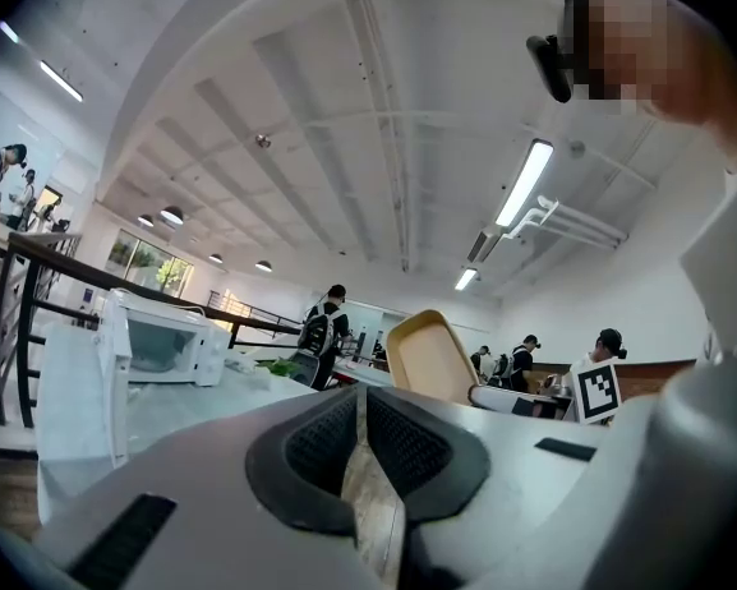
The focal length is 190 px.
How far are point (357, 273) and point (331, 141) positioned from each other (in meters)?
4.170

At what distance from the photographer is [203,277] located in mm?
5797

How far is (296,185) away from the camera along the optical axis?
12.221 feet

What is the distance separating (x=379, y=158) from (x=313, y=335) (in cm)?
268.2

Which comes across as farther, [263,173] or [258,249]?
[258,249]

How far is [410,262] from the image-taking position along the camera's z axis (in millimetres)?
5111

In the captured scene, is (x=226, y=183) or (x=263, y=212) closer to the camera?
(x=226, y=183)

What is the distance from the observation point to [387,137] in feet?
6.429

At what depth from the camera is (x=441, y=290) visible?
18.303 feet

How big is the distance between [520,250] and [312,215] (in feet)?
15.559

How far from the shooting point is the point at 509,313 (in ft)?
14.590

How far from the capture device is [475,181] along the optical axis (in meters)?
2.271

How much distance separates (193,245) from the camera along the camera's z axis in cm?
539.7

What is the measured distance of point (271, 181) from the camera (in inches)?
134.54

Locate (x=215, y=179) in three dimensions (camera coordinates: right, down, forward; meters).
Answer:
(-3.561, -2.700, 3.316)

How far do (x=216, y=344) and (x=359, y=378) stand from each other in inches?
67.45

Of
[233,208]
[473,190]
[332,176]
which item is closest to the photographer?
[473,190]

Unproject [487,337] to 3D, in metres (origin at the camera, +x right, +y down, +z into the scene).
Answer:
(3.370, 1.222, 4.938)

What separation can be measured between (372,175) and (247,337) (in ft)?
20.695

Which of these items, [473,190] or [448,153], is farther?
[473,190]

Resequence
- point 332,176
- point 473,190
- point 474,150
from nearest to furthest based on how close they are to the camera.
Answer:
point 474,150, point 473,190, point 332,176

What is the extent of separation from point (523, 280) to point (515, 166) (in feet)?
10.026

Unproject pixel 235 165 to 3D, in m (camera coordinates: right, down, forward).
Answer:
(-2.898, -2.851, 3.193)
